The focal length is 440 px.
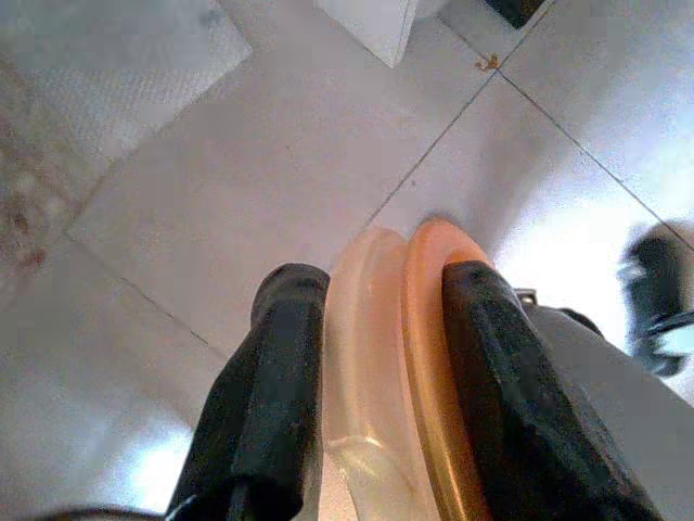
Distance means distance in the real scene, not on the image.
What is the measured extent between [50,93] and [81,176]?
121mm

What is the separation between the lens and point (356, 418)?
6.6cm

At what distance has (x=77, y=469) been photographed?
0.767 meters

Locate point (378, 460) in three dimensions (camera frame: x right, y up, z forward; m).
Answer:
(0.005, -0.029, 0.065)

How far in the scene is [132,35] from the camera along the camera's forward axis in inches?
24.56

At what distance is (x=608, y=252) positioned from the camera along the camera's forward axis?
609 millimetres

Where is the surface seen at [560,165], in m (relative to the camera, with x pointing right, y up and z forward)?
(0.284, 0.126, 0.588)

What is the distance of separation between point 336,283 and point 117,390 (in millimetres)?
753

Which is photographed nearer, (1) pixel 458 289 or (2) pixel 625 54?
(1) pixel 458 289

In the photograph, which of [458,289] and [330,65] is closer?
[458,289]

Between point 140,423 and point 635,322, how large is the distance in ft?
2.562

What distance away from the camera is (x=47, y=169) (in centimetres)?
66.6

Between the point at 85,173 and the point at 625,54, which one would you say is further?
the point at 85,173

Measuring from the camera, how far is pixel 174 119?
643 millimetres

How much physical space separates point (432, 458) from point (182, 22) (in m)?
0.714

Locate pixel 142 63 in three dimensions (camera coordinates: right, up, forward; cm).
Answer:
(-29.4, 28.2, 63.2)

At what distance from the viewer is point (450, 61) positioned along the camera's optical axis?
57.6 cm

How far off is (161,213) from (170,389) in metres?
0.277

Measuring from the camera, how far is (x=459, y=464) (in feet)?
0.211

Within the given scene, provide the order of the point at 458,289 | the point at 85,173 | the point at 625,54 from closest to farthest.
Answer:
the point at 458,289
the point at 625,54
the point at 85,173

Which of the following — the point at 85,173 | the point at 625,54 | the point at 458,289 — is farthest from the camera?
the point at 85,173

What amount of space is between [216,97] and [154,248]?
24.1 cm

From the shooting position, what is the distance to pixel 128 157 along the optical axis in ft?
2.149
